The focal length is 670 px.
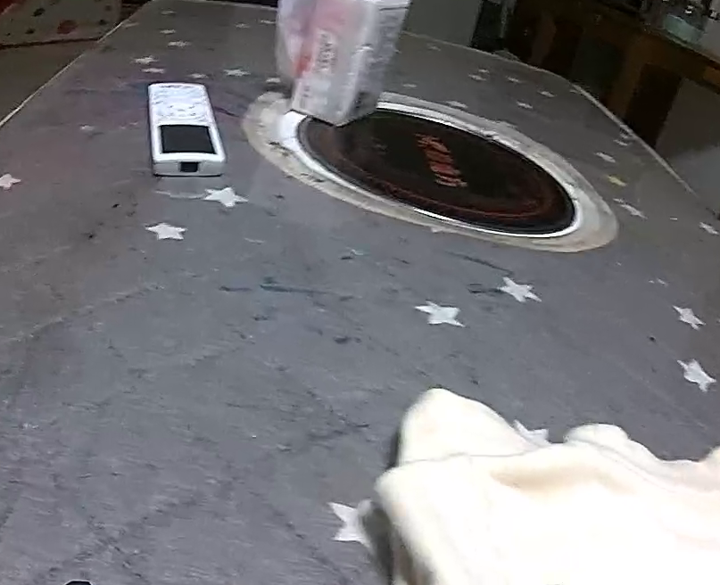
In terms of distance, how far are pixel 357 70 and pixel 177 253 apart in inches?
11.08

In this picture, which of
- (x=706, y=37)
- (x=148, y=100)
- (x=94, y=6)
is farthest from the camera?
(x=94, y=6)

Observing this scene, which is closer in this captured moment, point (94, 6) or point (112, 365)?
point (112, 365)

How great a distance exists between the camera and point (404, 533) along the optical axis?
191mm

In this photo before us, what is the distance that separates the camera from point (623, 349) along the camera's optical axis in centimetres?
36.1

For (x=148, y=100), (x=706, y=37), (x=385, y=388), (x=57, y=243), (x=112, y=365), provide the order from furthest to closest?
(x=706, y=37), (x=148, y=100), (x=57, y=243), (x=385, y=388), (x=112, y=365)

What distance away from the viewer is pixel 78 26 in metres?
2.968

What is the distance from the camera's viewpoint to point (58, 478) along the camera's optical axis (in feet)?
0.660

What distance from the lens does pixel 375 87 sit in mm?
587

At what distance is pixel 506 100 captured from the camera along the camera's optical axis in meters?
0.799

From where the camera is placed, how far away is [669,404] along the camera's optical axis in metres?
0.328

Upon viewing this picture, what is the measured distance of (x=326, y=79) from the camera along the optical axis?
54.8 cm

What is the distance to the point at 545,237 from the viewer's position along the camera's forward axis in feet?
1.540

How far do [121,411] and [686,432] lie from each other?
0.272 metres

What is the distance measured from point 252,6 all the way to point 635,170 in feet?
2.073

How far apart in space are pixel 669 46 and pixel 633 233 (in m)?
1.894

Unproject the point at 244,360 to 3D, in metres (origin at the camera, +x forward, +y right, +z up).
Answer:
(0.274, -0.048, -0.028)

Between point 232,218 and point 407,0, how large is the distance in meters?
0.317

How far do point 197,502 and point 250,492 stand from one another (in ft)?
0.062

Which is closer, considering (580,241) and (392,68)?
(580,241)

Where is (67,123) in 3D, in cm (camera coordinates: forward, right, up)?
(45.9, -21.6, 13.7)

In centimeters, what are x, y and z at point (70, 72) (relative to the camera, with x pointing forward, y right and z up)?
(57.5, -27.0, 22.4)

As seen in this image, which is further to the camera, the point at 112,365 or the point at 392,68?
the point at 392,68
